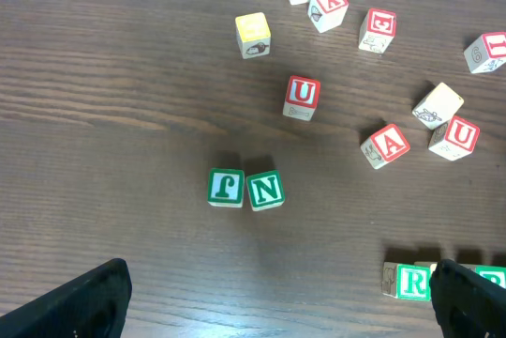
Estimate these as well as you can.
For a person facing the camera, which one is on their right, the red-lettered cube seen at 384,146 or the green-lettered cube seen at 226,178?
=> the green-lettered cube
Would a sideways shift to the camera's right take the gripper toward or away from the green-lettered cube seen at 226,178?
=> away from
